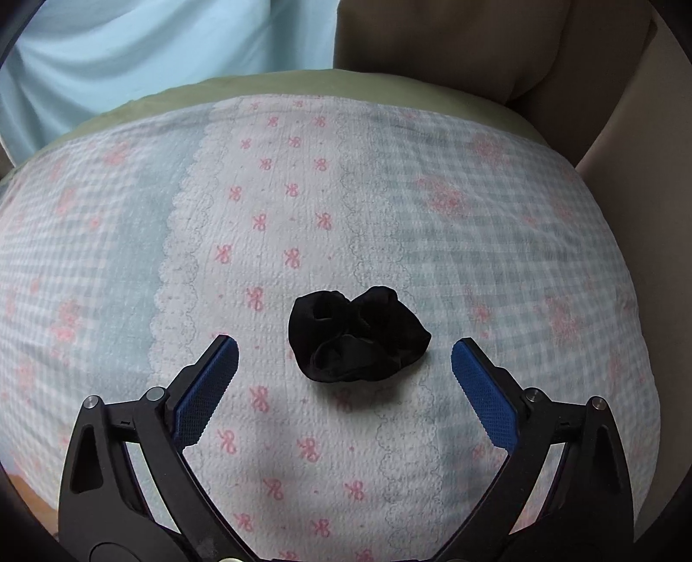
Of the surface at (451, 211) and the surface at (240, 400), the one farther from the camera is the surface at (451, 211).
Of the surface at (539, 357) and the surface at (181, 152), the one farther from the camera is the surface at (181, 152).
Of the surface at (197, 299) and the surface at (335, 177), the one farther from the camera is the surface at (335, 177).
The estimated depth of the surface at (341, 244) from the camera is 0.184 m.
